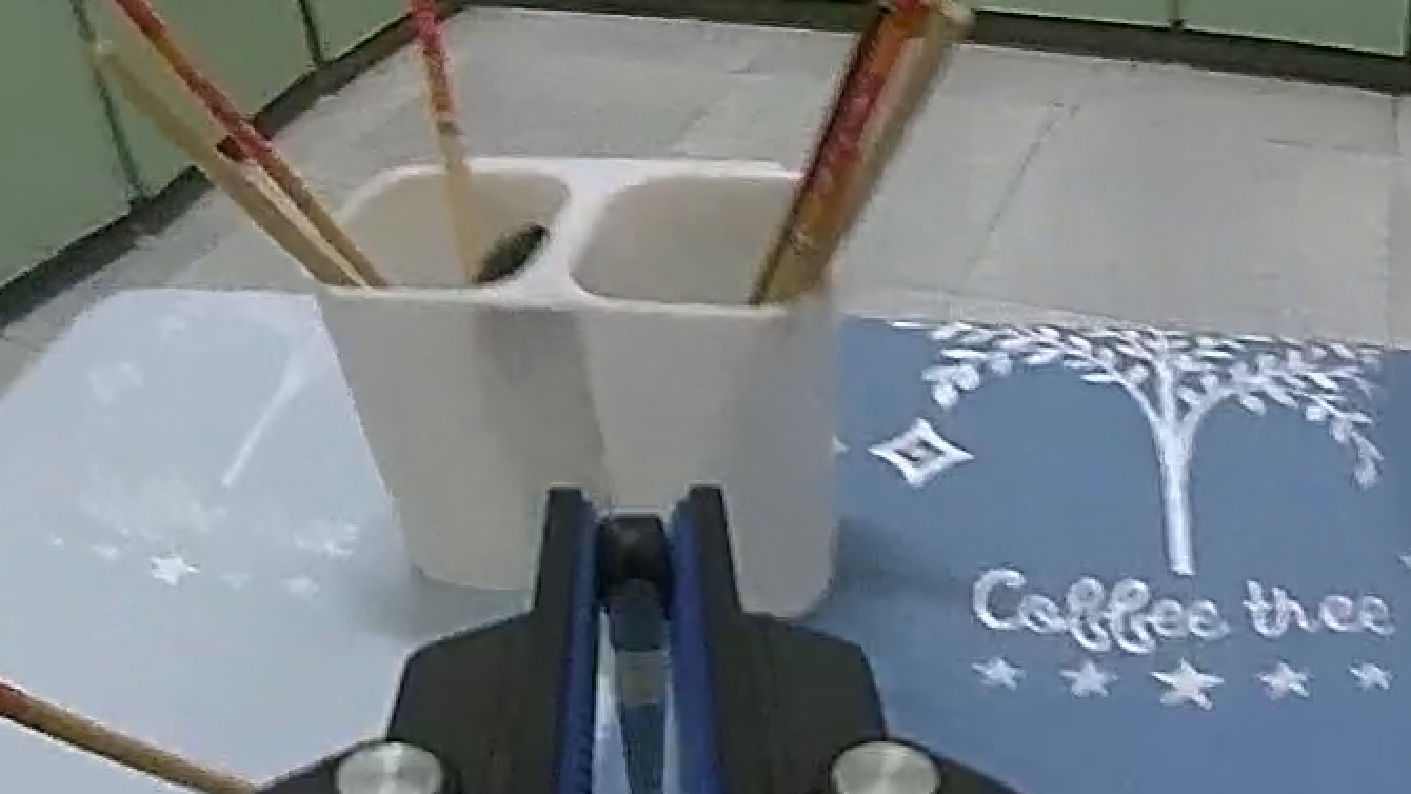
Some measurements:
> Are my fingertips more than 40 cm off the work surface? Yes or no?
no
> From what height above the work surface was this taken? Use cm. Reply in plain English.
The lens's height over the work surface is 30.1 cm.
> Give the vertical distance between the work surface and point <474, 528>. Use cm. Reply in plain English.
Measured up from the work surface, point <474, 528> is at 3.0 cm.
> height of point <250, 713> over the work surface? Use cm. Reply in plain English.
Relative to the work surface, the height of point <250, 713> is 0.0 cm.
